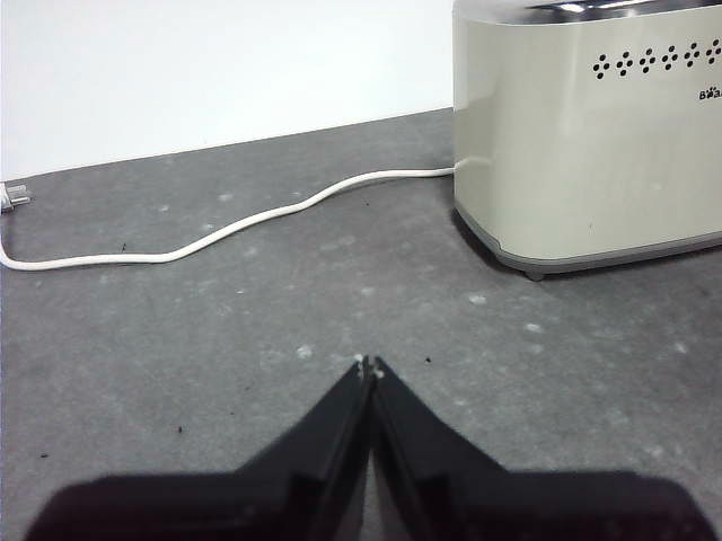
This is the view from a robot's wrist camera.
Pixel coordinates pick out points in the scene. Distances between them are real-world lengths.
What distance is there between the point at (96, 21) and the point at (71, 54)? Straight line: 0.050 meters.
Tell me the distance between the point at (693, 239) and the point at (591, 337). approx 0.117 meters
What's the distance between the point at (123, 383) and the point at (604, 17)? It's about 0.344 meters.
